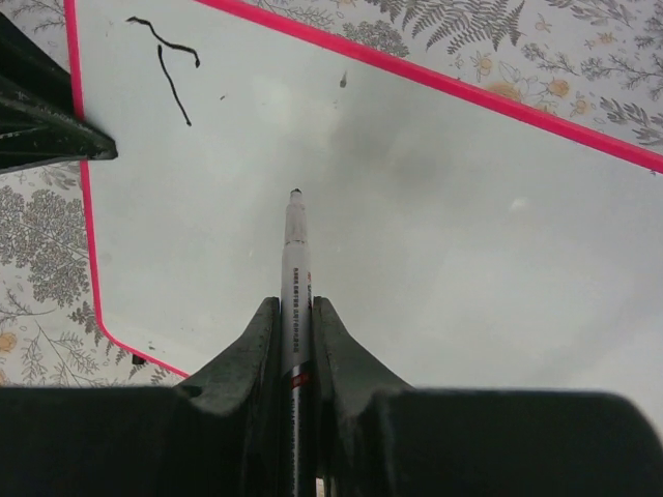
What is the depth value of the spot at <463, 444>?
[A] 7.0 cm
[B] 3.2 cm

B

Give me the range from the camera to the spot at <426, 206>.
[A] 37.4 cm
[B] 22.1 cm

B

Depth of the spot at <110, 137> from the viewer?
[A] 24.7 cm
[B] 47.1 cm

A

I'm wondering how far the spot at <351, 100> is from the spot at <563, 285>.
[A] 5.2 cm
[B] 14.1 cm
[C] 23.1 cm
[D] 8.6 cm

B

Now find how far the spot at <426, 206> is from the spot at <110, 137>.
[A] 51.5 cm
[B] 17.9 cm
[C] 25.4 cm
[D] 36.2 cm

B

